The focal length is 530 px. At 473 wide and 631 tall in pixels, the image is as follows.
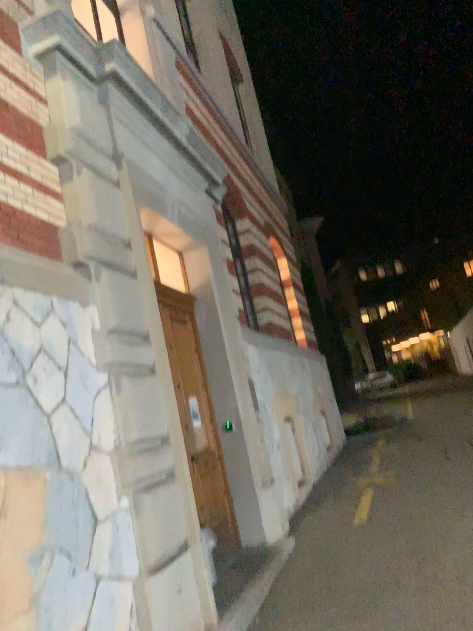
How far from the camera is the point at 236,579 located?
4266 millimetres

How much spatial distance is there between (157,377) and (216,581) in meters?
1.74

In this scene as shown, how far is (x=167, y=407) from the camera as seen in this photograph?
13.0 ft

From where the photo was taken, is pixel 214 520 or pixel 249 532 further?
pixel 249 532

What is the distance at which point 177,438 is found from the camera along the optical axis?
4.00m

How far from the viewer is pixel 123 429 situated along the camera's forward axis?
345 cm

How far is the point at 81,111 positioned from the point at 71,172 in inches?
24.2

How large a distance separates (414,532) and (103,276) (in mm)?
3635

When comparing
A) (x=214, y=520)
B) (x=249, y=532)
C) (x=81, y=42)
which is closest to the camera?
(x=81, y=42)

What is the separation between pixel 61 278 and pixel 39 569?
1.64m

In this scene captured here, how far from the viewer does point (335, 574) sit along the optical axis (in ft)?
14.3

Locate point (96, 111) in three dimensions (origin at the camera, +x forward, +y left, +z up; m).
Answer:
(4.22, 1.12, 1.59)

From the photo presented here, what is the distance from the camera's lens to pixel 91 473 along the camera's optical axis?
9.97ft

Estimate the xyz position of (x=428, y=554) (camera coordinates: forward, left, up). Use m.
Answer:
(4.36, -1.60, -2.04)

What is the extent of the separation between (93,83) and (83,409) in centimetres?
267

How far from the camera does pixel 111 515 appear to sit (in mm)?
3129

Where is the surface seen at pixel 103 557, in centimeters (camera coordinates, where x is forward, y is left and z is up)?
(294, 74, -139)

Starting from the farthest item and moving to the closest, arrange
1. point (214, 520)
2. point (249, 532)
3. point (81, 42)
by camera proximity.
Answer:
point (249, 532) > point (214, 520) > point (81, 42)

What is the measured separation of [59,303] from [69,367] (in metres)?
0.40

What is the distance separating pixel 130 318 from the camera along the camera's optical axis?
3900 mm

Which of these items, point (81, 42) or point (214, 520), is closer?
point (81, 42)

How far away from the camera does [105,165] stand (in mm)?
4152
